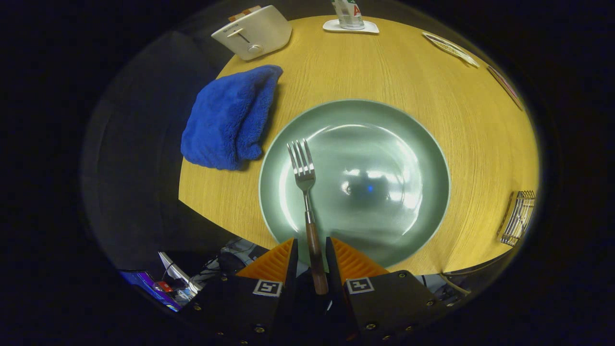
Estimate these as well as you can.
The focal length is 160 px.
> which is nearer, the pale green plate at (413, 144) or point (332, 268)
point (332, 268)
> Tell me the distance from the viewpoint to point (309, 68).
20.4 centimetres
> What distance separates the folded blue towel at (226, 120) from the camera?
15.9 centimetres
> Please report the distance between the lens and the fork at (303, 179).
17.2 centimetres
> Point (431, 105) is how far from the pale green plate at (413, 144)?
9.5 centimetres
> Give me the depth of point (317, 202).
17.2 centimetres
